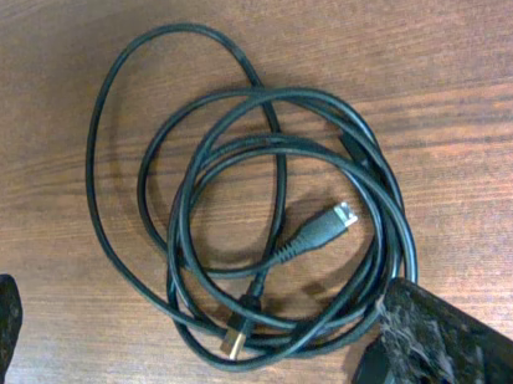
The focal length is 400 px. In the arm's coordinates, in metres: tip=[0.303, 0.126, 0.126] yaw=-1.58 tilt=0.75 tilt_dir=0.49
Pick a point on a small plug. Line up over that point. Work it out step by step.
Small plug: at (240, 323)
Going straight down, the gripper lands at: (307, 272)
Error right in the image ≈ -0.032 m
Error up in the image ≈ -0.026 m
Image right, in the arm's axes = (cos(yaw), sin(yaw)) = (cos(-1.58), sin(-1.58)) = (-0.009, -1.000)
Image up, in the arm's axes = (-sin(yaw), cos(yaw)) = (1.000, -0.009)
Move = error right × image right + error up × image up = -0.032 × (-0.009, -1.000) + (-0.026) × (1.000, -0.009) = (-0.026, 0.032) m
Goal = tip + move = (0.303, 0.126) + (-0.026, 0.032) = (0.277, 0.158) m
Length of the move = √((-0.026)² + 0.032²) = 0.041 m
Already lined up (within 0.02 m)? 0.041 ≥ 0.02, so no
